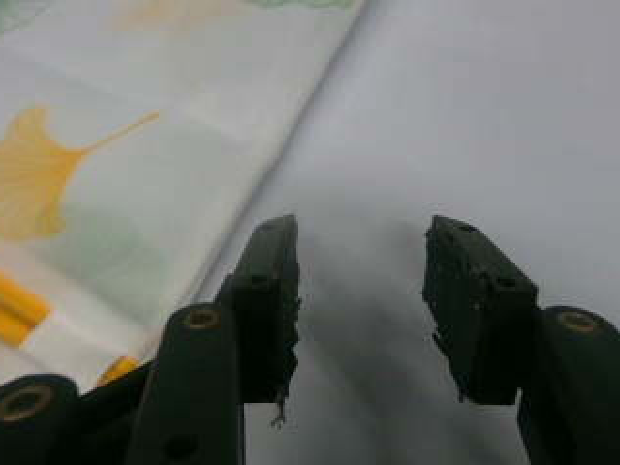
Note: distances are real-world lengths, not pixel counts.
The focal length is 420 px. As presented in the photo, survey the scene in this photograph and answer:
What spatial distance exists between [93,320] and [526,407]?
110 mm

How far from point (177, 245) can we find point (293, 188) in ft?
0.135

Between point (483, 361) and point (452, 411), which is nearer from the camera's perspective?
point (483, 361)

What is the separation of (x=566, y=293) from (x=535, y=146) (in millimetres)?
54

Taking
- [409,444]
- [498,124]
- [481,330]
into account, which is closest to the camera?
[481,330]

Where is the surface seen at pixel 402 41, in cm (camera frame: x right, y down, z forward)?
(3.7, -7.7, 16.8)

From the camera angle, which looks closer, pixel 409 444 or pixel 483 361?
pixel 483 361

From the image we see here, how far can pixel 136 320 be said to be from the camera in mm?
121

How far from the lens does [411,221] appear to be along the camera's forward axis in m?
0.135

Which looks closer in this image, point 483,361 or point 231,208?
point 483,361

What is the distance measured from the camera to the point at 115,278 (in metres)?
0.127

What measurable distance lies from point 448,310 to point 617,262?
3.15 inches

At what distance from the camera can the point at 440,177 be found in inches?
5.59

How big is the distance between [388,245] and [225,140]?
6.7 centimetres

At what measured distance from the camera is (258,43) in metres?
0.166

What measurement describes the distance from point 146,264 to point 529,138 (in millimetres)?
137

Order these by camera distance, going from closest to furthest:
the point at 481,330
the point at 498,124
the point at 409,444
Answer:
the point at 481,330 → the point at 409,444 → the point at 498,124

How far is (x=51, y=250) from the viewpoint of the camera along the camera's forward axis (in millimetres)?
131

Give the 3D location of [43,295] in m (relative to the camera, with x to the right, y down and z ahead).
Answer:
(-0.078, 0.018, 0.125)

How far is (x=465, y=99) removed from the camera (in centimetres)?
15.6

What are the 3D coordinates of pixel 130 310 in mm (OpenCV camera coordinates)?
(-52, 23, 123)

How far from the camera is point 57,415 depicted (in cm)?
5.3

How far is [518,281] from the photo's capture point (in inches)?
2.83
